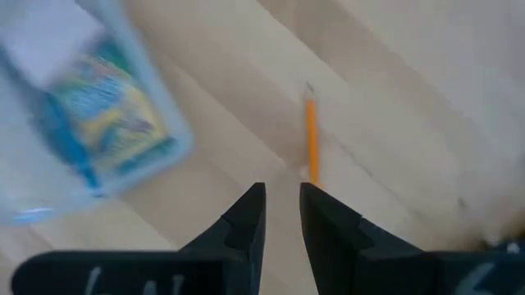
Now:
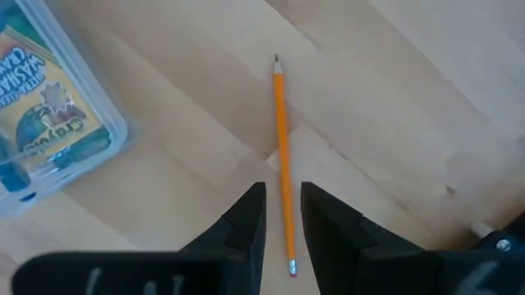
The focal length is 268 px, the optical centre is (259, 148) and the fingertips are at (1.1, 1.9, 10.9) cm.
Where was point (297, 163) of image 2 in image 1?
[325, 175]
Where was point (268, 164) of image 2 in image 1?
[301, 176]
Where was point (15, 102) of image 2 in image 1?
[98, 116]
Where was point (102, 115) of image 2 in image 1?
[170, 130]
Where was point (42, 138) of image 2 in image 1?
[117, 147]
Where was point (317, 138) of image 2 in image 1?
[344, 154]
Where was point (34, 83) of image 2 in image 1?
[117, 102]
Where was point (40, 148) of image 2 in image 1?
[114, 155]
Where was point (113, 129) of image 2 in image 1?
[177, 141]
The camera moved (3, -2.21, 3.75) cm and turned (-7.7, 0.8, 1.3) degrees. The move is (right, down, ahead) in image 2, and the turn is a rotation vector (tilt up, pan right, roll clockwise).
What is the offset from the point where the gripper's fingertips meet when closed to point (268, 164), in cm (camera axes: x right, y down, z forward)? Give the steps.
Same point in image 1: (301, 176)
Lens distortion: small
With the camera's turn undone = (301, 176) rotated by (7.7, -0.8, -1.3) degrees = (297, 139)
Shift in x = 297 - 268 = 29 px
Pixels from centre = 297 - 259 = 38 px
Depth = (focal length * move right - pixels from centre * move ahead) / shift = (268 * 3 - 38 * 3.75) / 29 = (804 - 142.5) / 29 = 661.5 / 29 = 22.8 cm
Right of the camera = (x - centre x) * depth / focal length = (268 - 259) * 22.8 / 268 = 0.8 cm
Down from the camera = (y - centre y) * depth / focal length = (164 - 148) * 22.8 / 268 = 1.4 cm
From the fingertips = (right, down, depth) - fingertips = (0.8, 1.4, 22.8) - (1.1, 1.9, 10.9) = (-0.3, -0.5, 11.9) cm
Between the fingers? no
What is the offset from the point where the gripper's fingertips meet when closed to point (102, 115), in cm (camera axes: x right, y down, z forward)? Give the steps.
Same point in image 1: (170, 130)
Lens distortion: small
With the camera's turn undone = (170, 130) rotated by (7.7, -0.8, -1.3) degrees = (163, 95)
Shift in x = 163 - 102 = 61 px
Pixels from centre = 163 - 259 = -96 px
Depth = (focal length * move right - pixels from centre * move ahead) / shift = (268 * 3 - (-96) * 3.75) / 61 = (804 - (-360)) / 61 = 1164 / 61 = 19.1 cm
Right of the camera ~ -11.4 cm
Down from the camera ~ -2.3 cm
From the fingertips = (right, down, depth) - fingertips = (-11.4, -2.3, 19.1) - (1.1, 1.9, 10.9) = (-12.5, -4.2, 8.2) cm
Between the fingers? no
